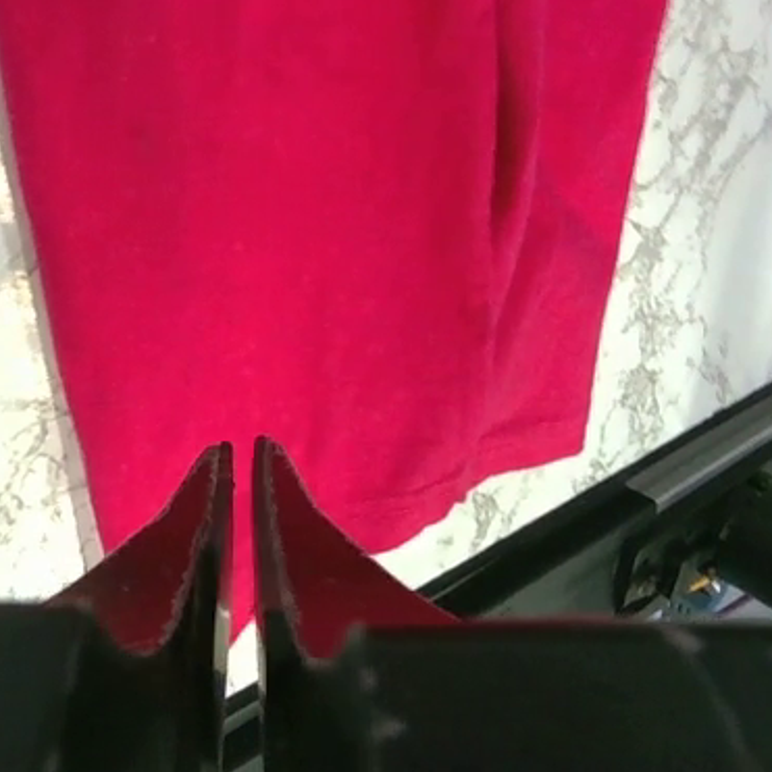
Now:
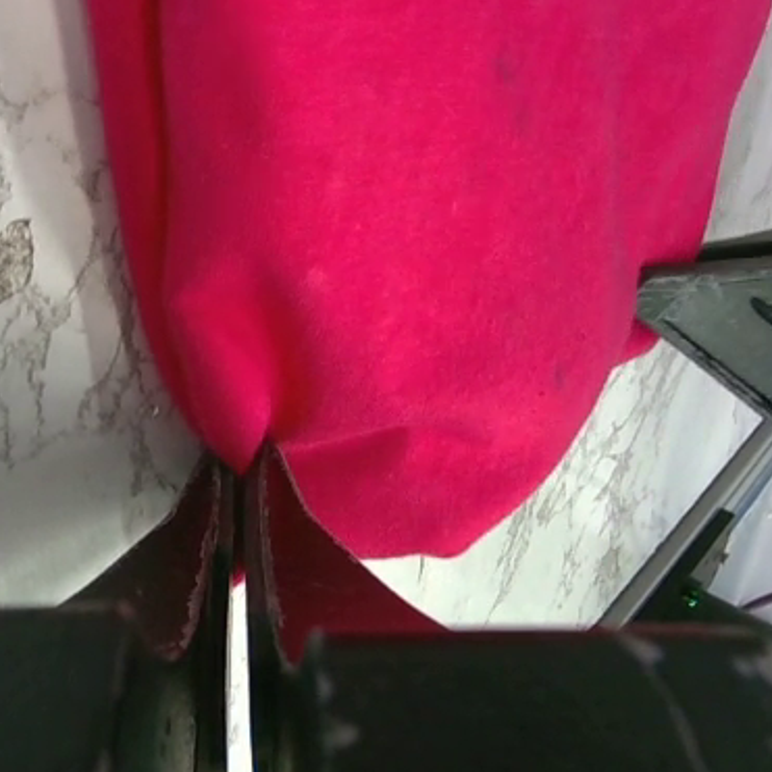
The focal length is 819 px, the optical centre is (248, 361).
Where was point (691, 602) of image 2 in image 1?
[759, 493]
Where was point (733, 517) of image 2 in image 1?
out of view
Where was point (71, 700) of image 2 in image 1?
on the gripper
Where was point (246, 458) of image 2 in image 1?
on the gripper
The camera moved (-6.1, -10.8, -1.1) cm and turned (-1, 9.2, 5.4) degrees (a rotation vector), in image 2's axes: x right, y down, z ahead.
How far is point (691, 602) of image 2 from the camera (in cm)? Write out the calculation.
Same point in image 1: (759, 493)
Lens distortion: small
Corrected for the turn = (759, 493) rotated by (1, -9.2, -5.4) degrees = (599, 430)
Disparity in y = 430 - 602 = -172 px
Pixels from centre = 430 - 361 = 69 px
Depth = (focal length * move down - pixels from centre * move ahead) / disparity = (819 * (-10.8) - 69 * (-1.1)) / (-172) = (-8845.2 - (-75.9)) / (-172) = -8769.3 / (-172) = 51.0 cm
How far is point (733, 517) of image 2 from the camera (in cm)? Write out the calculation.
Same point in image 1: out of view, so can't triangulate
Depth by eye ≈ 57.6 cm
